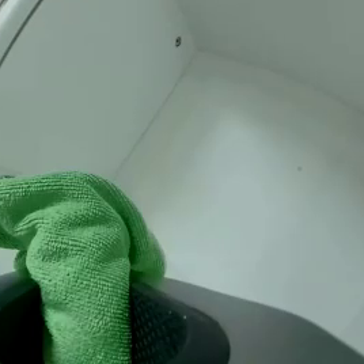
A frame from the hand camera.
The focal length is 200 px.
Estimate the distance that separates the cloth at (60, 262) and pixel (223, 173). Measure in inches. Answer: They're about 9.9 in apart.
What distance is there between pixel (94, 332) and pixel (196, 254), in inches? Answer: That's roughly 8.8 in.
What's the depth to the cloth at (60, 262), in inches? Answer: It's 2.7 in away.
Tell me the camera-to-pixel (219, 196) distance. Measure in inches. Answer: Close to 11.4 in.
